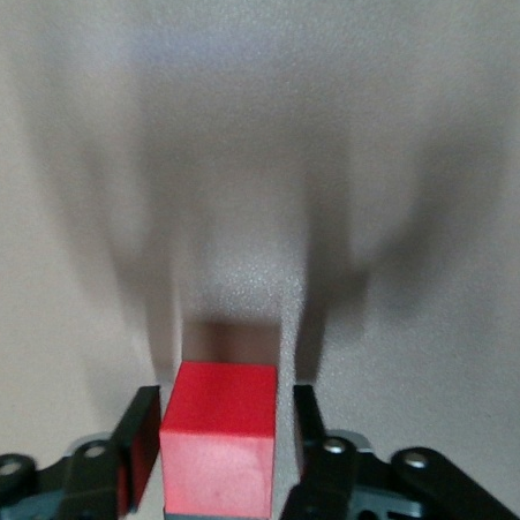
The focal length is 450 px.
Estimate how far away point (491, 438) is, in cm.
16.9
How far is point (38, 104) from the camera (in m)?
0.13
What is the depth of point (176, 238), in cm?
14.6
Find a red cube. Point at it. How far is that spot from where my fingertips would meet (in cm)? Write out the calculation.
Where the fingertips would meet: at (225, 407), depth ≈ 16.4 cm
Red cube: at (218, 430), depth ≈ 12.7 cm
Ahead = object depth - fingertip depth = 12.7 - 16.4 = -3.7 cm
Right of the fingertips ≈ 0.0 cm
Down from the fingertips ≈ -0.7 cm
Distance = √(ahead² + right² + down²) = √((-3.7)² + 0.0² + (-0.7)²) = 3.8 cm
